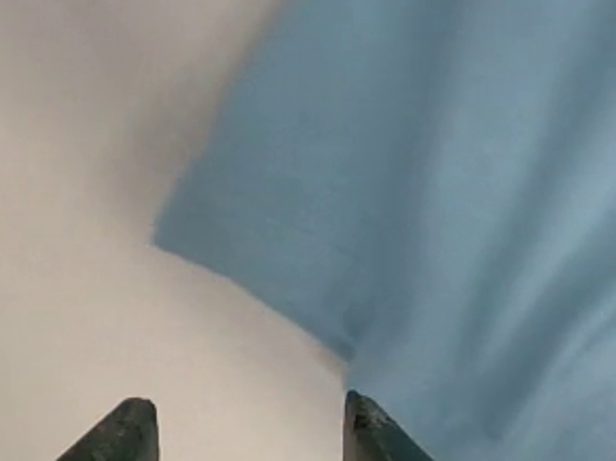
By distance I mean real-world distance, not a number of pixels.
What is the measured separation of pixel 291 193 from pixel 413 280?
0.04m

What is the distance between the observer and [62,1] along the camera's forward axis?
0.699 feet

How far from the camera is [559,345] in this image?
0.23 metres

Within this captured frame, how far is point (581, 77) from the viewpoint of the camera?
19.8 centimetres

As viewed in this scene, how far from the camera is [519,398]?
0.771 feet

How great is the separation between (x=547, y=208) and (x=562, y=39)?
0.134 feet

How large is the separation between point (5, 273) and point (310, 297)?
97 millimetres

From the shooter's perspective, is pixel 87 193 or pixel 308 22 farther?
pixel 87 193

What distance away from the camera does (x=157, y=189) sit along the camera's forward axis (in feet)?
0.76

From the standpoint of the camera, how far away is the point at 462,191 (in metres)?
0.21

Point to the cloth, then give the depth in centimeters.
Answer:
(612,121), 20.1 centimeters

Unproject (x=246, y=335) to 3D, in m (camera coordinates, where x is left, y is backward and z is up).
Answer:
(0.019, -0.245, -0.031)

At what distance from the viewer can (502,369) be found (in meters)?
0.23

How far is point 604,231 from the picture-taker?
21.2 centimetres

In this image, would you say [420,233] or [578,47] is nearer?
[578,47]

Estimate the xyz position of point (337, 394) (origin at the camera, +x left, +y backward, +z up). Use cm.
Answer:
(-0.9, -24.7, -4.9)

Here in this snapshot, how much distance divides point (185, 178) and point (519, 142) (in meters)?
0.09

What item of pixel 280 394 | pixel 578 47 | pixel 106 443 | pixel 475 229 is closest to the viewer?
pixel 106 443
